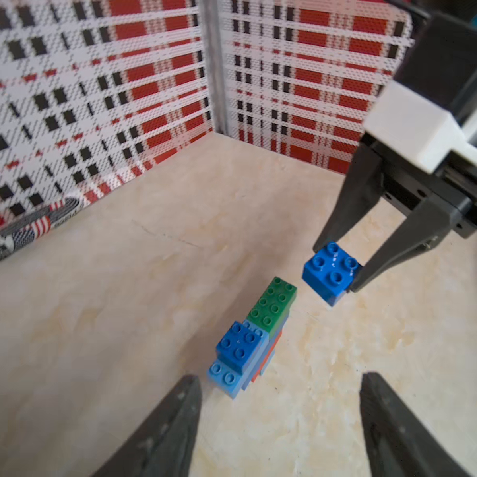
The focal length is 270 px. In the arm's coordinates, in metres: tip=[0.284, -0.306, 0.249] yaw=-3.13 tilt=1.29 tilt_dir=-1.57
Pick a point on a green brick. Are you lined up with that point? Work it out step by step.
Green brick: at (275, 304)
Where the gripper would land if it went straight down: below the picture
Gap right in the picture ≈ 0.004 m
Gap up in the picture ≈ 0.138 m
Picture right, in the arm's axes = (cos(yaw), sin(yaw)) = (cos(-3.13), sin(-3.13)) = (-1.000, -0.012)
Picture up, in the arm's axes = (-sin(yaw), cos(yaw)) = (0.012, -1.000)
Move = gap right × picture right + gap up × picture up = 0.004 × (-1.000, -0.012) + 0.138 × (0.012, -1.000) = (-0.002, -0.138) m
Target = tip + move = (0.284, -0.306) + (-0.002, -0.138) = (0.282, -0.444) m
Length of the move = √((-0.002)² + (-0.138)²) = 0.138 m
Lined up (within 0.02 m)? 0.138 ≥ 0.02, so no
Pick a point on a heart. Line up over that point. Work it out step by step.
Heart: at (253, 339)
Where the gripper would land if it went straight down: below the picture
Gap right in the picture ≈ -0.018 m
Gap up in the picture ≈ 0.088 m
Picture right, in the arm's axes = (cos(yaw), sin(yaw)) = (cos(-3.13), sin(-3.13)) = (-1.000, -0.012)
Picture up, in the arm's axes = (-sin(yaw), cos(yaw)) = (0.012, -1.000)
Move = gap right × picture right + gap up × picture up = -0.018 × (-1.000, -0.012) + 0.088 × (0.012, -1.000) = (0.019, -0.088) m
Target = tip + move = (0.284, -0.306) + (0.019, -0.088) = (0.303, -0.394) m
Length of the move = √(0.019² + (-0.088)²) = 0.090 m
Already lined up (within 0.02 m)? 0.090 ≥ 0.02, so no
